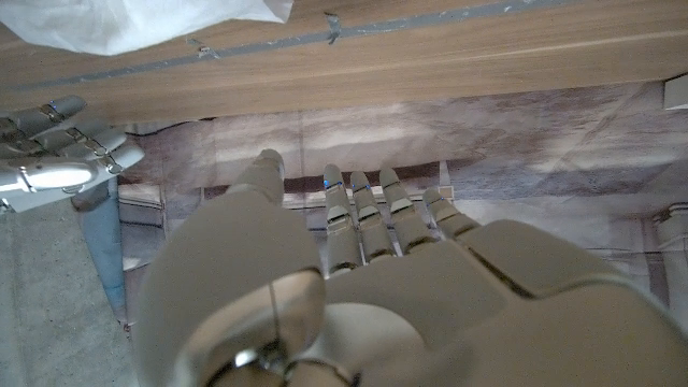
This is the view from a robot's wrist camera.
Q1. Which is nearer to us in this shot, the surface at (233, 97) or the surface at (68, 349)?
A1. the surface at (233, 97)

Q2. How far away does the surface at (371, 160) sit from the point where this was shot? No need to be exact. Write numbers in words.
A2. fifty-two centimetres

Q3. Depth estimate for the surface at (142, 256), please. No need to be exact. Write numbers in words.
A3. seventy-two centimetres

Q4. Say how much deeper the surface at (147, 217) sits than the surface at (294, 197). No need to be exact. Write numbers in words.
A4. sixteen centimetres

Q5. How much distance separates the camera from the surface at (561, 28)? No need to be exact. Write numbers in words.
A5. twenty-six centimetres

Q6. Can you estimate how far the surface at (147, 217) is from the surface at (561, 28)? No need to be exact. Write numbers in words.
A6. ninety-seven centimetres

